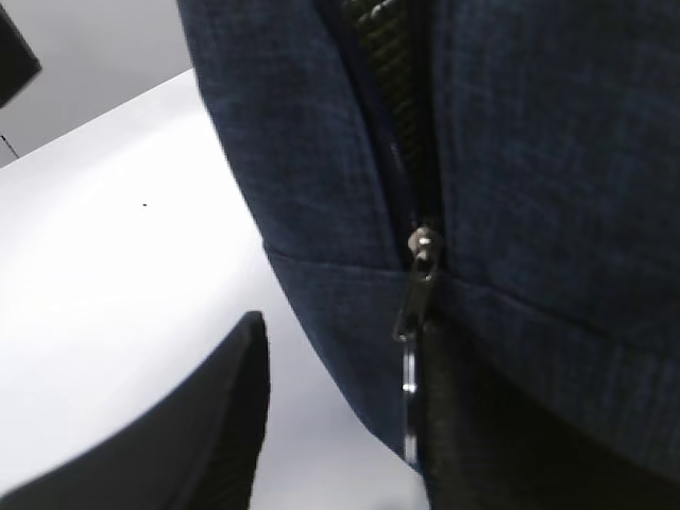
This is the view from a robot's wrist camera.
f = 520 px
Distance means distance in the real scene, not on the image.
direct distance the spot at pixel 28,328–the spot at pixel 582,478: 0.338 m
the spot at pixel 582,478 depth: 0.061 m
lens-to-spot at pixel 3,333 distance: 0.324 m
